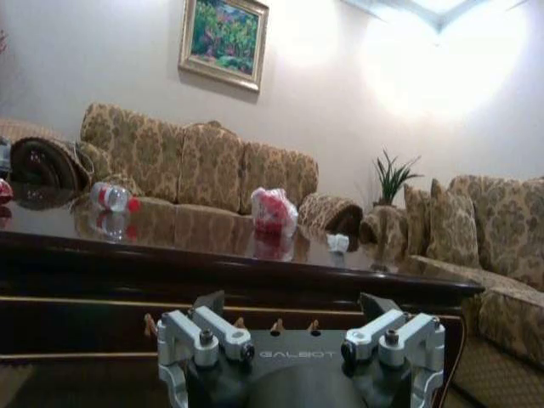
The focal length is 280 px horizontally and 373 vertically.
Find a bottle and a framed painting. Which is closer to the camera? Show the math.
Bottle: pixel (110, 197), depth ≈ 90.0 cm
Framed painting: pixel (223, 36), depth ≈ 270.1 cm
Comparison: 90.0 < 270.1
Closer to the camera: bottle
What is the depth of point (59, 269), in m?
0.583
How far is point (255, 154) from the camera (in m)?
2.578
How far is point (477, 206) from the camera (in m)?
2.007
